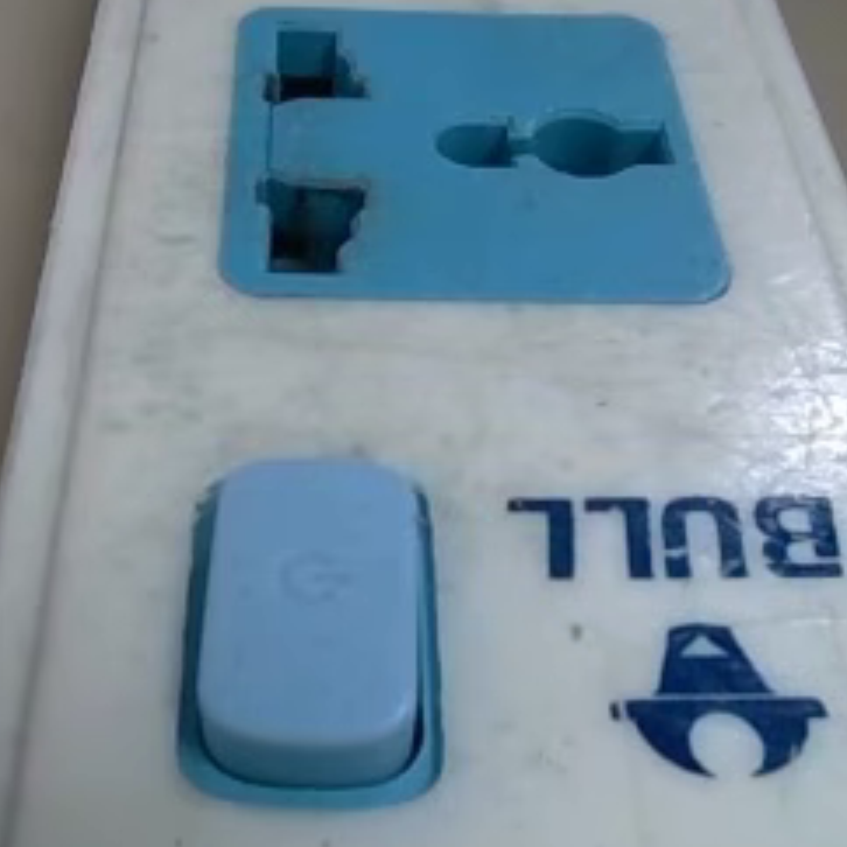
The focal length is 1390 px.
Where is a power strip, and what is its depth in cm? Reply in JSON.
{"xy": [505, 750], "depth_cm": 6.7}
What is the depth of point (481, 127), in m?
0.100
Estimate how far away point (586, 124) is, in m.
0.101
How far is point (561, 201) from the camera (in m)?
0.094
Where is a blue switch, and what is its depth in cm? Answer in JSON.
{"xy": [309, 680], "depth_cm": 6.6}
